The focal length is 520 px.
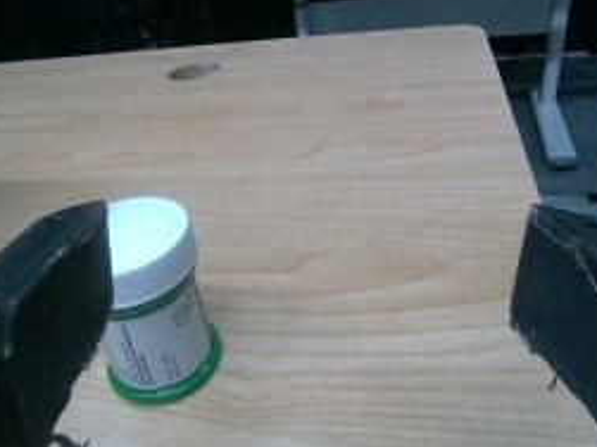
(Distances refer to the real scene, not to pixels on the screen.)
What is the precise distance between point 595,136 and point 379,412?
171.2 centimetres

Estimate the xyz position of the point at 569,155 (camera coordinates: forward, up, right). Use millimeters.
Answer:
(1460, 186, 737)

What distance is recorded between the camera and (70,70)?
514mm

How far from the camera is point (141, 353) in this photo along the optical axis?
15.4 cm

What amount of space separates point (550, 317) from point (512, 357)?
3.63 inches

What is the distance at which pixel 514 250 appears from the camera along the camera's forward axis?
0.212m

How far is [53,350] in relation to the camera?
0.244 ft

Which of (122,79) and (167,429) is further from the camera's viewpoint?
(122,79)

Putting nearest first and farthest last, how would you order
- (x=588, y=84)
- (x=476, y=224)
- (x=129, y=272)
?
(x=129, y=272)
(x=476, y=224)
(x=588, y=84)

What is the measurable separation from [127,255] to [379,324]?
92mm

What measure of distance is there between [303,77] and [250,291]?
252mm

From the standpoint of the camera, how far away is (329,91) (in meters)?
0.380

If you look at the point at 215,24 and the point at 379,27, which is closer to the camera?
the point at 379,27

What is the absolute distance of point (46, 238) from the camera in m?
0.080

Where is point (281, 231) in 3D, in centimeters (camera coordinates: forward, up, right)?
(23.9, -0.4, -0.8)

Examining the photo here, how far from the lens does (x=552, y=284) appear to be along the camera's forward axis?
0.277 ft

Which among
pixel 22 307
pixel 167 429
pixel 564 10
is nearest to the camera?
pixel 22 307

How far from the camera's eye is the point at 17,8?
1931 mm

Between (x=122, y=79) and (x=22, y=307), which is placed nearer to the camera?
(x=22, y=307)

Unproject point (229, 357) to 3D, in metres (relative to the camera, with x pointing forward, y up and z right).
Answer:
(0.179, -0.046, -0.024)

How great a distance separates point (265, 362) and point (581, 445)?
0.303 feet

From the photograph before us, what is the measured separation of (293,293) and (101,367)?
0.248 feet

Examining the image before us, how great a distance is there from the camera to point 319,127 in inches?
12.97
